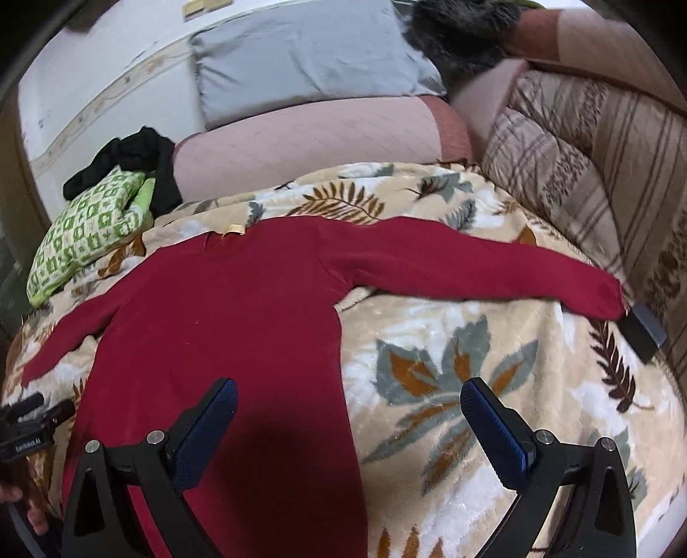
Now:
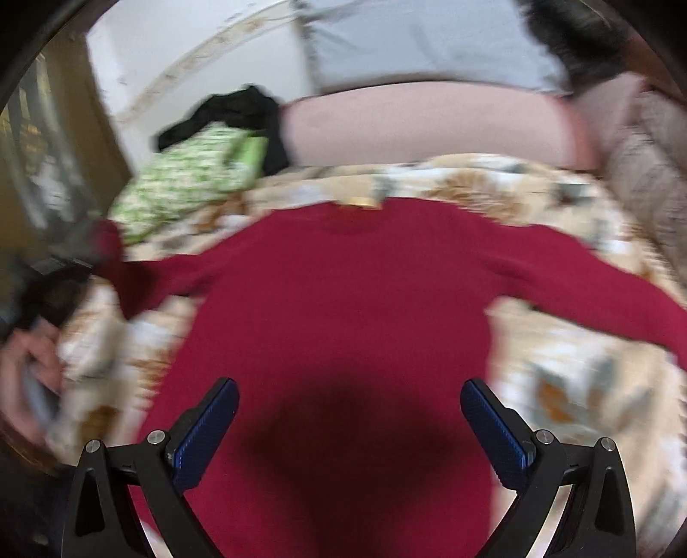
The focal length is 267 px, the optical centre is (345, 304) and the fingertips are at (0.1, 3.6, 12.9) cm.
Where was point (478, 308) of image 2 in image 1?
[331, 304]
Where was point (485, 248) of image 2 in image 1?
[337, 250]
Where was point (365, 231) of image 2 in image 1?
[238, 255]
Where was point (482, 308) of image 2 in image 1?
[334, 304]
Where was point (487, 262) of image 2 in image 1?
[341, 262]
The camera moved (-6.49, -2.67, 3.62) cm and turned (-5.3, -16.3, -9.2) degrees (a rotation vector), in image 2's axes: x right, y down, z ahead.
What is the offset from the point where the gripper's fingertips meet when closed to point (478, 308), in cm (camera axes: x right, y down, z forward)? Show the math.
Match in image 1: (331, 304)
Lens distortion: too large to triangulate
Depth ~ 21.8 cm
Right of the camera ~ 11.9 cm
Down from the camera ~ 0.4 cm
From the fingertips = (right, down, depth) - fingertips = (11.9, 0.4, 21.8) - (0.1, 3.6, 12.9) = (11.8, -3.2, 8.9) cm
Between the fingers? no
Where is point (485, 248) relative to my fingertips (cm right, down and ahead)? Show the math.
Match in image 1: (337, 250)
Lens distortion: too large to triangulate
Depth ~ 26.4 cm
Right of the camera ~ 15.6 cm
Down from the camera ~ -6.3 cm
From the fingertips = (right, down, depth) - fingertips = (15.6, -6.3, 26.4) - (0.1, 3.6, 12.9) = (15.5, -9.9, 13.5) cm
Between the fingers? no
